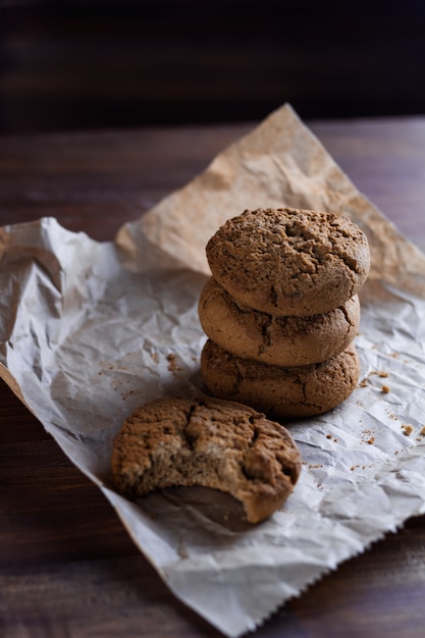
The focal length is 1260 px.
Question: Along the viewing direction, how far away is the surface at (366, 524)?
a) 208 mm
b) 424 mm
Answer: b)

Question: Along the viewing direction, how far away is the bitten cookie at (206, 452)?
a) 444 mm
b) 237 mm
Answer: a)

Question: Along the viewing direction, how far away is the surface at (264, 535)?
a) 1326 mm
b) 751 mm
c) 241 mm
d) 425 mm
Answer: d)

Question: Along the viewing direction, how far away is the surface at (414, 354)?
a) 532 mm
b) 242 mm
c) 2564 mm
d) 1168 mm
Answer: a)

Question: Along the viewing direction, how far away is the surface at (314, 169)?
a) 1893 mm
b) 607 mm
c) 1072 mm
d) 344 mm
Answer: b)

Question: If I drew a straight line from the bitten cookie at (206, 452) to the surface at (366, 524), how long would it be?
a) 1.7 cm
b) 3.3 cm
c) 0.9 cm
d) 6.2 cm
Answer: d)

